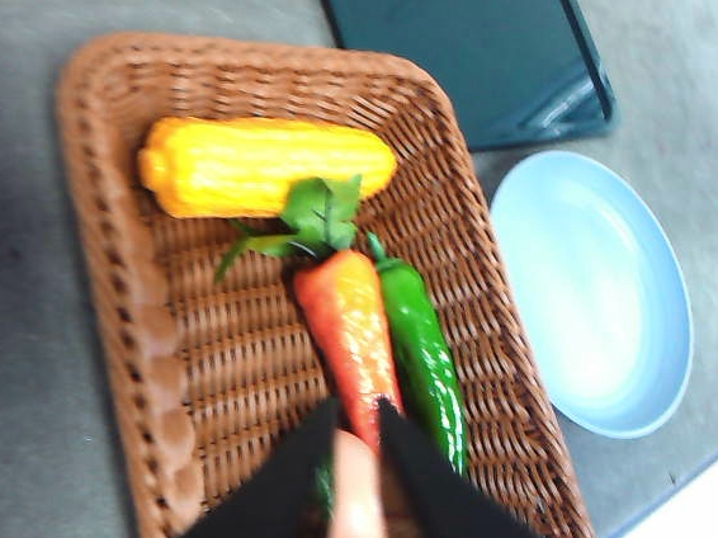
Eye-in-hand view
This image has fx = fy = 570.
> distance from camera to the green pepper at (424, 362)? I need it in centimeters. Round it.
29
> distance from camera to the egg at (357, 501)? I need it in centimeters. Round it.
24
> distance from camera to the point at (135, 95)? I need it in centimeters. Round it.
25
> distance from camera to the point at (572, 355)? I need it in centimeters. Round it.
40
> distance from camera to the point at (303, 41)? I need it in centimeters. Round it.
37
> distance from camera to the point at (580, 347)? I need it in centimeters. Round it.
41
